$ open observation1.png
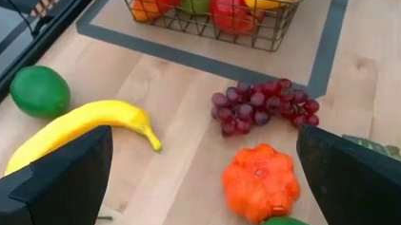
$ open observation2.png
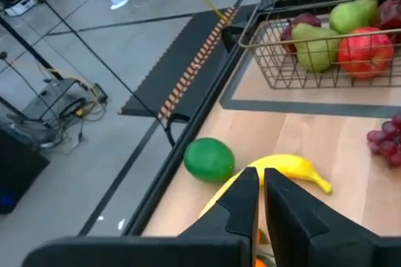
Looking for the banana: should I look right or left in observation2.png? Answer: right
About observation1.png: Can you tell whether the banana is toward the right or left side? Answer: left
